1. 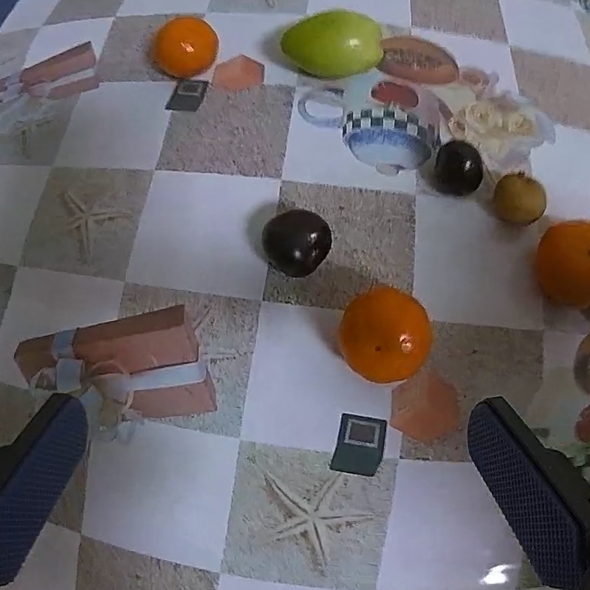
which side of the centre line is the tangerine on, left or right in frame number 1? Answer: Right
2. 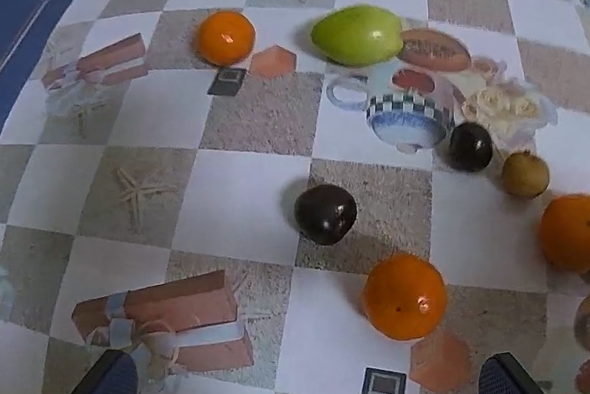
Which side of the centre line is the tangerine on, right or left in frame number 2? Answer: Right
